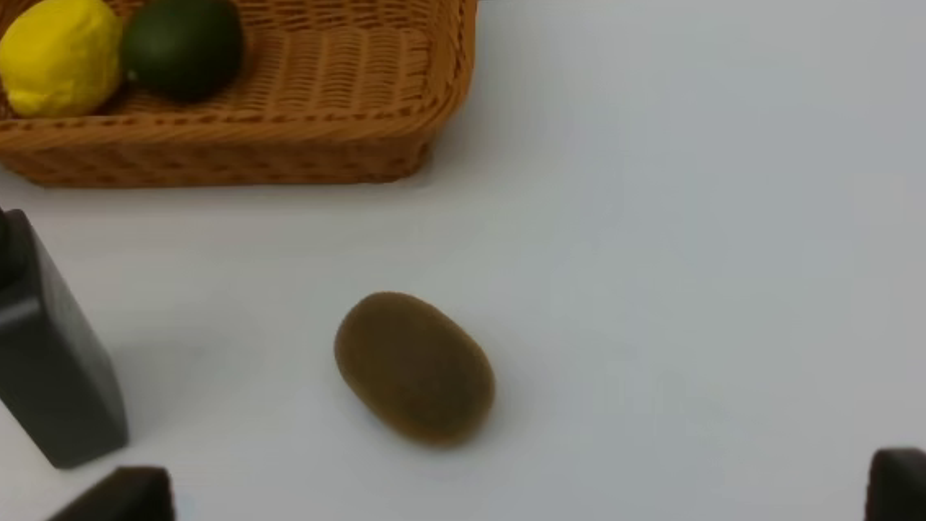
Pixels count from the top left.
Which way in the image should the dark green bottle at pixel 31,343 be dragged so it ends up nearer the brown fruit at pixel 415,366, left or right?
right

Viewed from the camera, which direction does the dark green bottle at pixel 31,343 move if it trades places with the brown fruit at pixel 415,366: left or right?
right

